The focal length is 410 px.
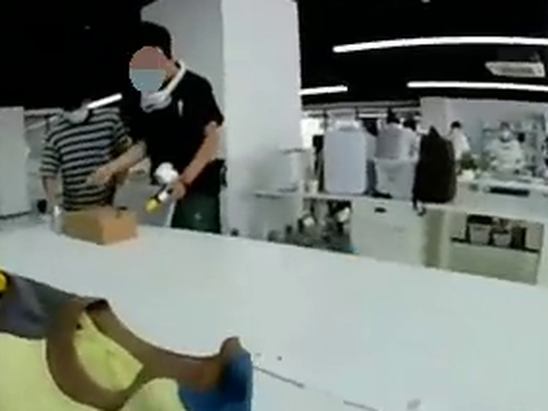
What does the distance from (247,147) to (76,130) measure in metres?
1.65

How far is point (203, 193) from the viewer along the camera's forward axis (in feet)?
5.86

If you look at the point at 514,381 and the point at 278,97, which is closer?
the point at 514,381

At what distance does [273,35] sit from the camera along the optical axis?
3.53 metres

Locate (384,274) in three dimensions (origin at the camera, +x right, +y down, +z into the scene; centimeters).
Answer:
(26.1, 15.7, 92.3)

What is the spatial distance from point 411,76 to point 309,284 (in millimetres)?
5641

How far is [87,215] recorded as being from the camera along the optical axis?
4.352 feet

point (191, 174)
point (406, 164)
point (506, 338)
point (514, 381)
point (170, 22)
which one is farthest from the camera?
point (170, 22)

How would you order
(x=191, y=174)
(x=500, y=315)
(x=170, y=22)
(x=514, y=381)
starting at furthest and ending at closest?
(x=170, y=22)
(x=191, y=174)
(x=500, y=315)
(x=514, y=381)

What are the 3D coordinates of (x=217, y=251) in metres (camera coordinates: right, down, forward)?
(-0.163, 0.133, 1.168)

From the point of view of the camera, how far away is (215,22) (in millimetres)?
3083

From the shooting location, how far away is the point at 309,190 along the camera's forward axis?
287.6cm

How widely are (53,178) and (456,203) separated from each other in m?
2.29

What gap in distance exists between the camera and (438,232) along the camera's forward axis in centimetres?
263.4

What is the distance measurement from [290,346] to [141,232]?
3.414 ft

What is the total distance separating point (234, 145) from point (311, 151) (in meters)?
0.60

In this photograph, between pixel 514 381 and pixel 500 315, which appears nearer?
pixel 514 381

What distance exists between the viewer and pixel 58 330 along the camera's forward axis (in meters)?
0.20

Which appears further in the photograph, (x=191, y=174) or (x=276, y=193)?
(x=276, y=193)

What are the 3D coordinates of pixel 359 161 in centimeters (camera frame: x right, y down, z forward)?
(54.5, -28.6, 255.8)

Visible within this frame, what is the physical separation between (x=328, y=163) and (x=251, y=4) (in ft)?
5.63

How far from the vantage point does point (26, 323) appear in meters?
0.20

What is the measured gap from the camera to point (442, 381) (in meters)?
0.47
